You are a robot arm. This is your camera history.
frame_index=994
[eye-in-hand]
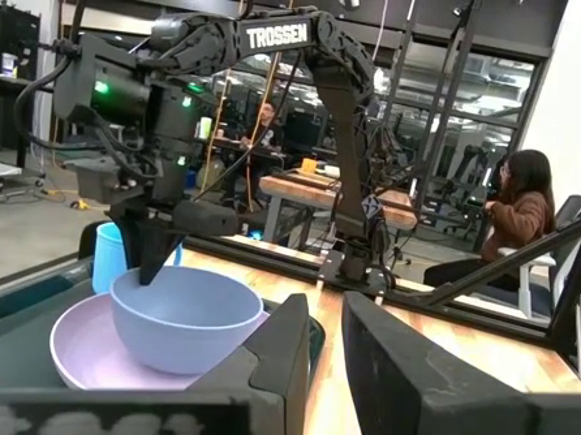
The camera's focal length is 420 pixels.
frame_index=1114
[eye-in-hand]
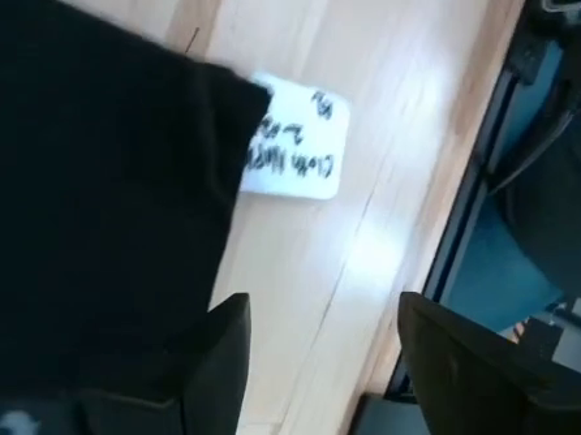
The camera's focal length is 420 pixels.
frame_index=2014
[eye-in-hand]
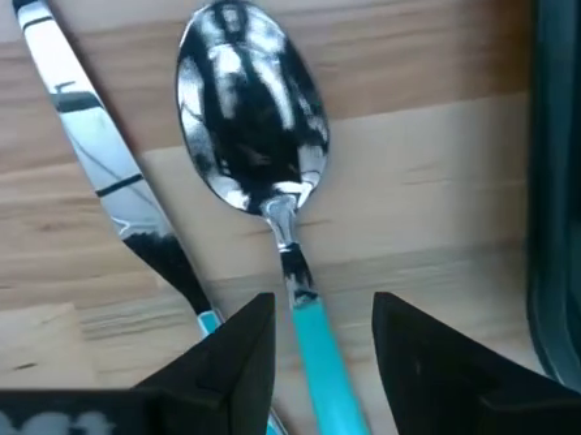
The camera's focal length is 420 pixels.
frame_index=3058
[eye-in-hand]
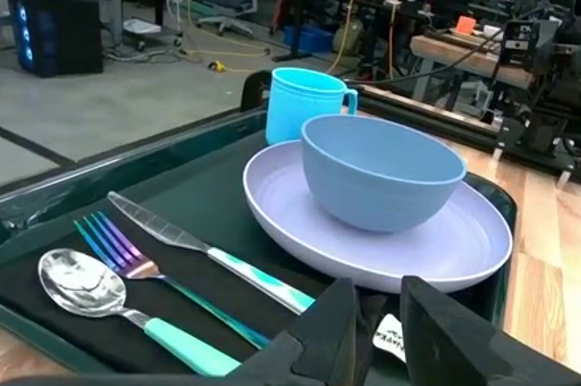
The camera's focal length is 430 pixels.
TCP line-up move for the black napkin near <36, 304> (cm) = 18.9 to the left, then 7.3 down
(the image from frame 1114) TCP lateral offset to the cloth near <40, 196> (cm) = 7.0 to the left
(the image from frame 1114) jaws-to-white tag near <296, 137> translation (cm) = 0.9 to the left, then 3.9 up, then 4.6 forward
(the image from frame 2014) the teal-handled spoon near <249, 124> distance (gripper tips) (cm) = 5.5
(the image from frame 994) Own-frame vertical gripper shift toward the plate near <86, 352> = down
